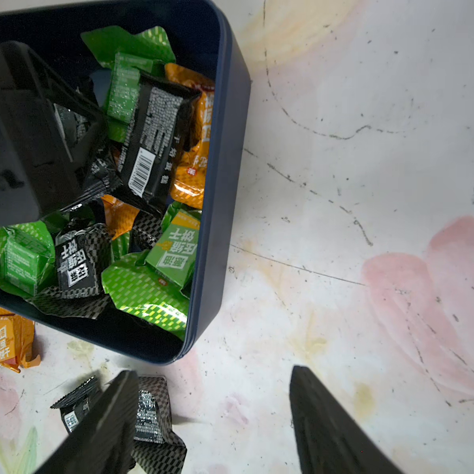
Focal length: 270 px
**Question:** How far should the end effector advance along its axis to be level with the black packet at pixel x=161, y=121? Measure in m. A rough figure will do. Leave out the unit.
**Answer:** 0.11

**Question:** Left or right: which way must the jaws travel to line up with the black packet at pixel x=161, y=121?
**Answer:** left

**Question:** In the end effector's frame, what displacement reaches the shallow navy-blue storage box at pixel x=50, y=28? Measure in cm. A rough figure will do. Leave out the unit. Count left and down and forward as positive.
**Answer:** 11, -12, 16

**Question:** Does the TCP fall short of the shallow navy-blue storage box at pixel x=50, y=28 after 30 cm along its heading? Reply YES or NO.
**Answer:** NO

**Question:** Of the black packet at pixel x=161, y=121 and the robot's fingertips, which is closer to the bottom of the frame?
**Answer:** the robot's fingertips

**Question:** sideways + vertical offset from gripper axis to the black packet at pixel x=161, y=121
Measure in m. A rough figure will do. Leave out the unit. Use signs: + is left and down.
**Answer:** 0.03, -0.07

